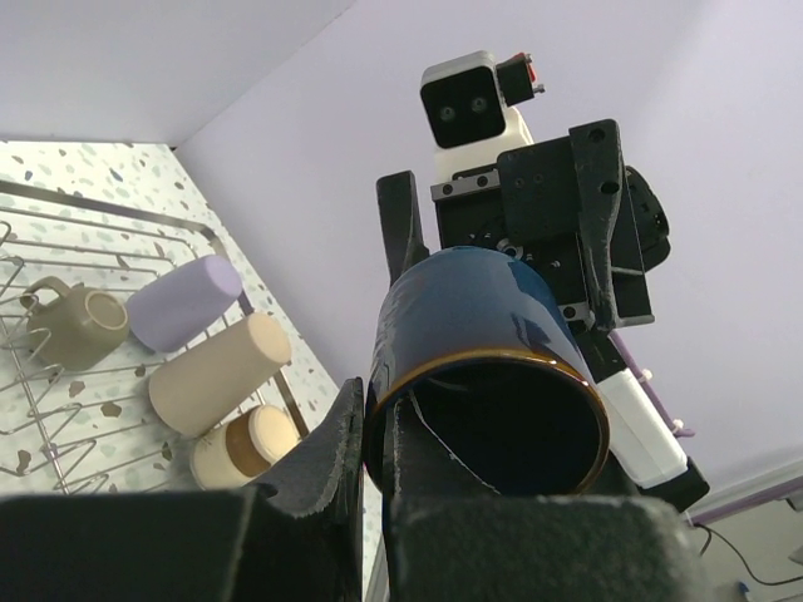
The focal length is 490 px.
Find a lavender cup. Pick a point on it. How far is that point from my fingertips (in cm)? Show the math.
Where the fingertips would meet: pixel (382, 385), depth ≈ 14.8 cm
Lavender cup: pixel (185, 301), depth ≈ 49.6 cm
Ahead = object depth - fingertip depth = 49.6 - 14.8 = 34.8 cm
Right of the fingertips ≈ -22.0 cm
Down from the fingertips ≈ -2.8 cm
Distance = √(ahead² + right² + down²) = √(34.8² + (-22.0)² + (-2.8)²) = 41.3 cm
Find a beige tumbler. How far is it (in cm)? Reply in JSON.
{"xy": [220, 373], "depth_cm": 47.1}
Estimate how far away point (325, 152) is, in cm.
81.4
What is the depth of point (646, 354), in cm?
81.2
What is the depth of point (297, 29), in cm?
71.0
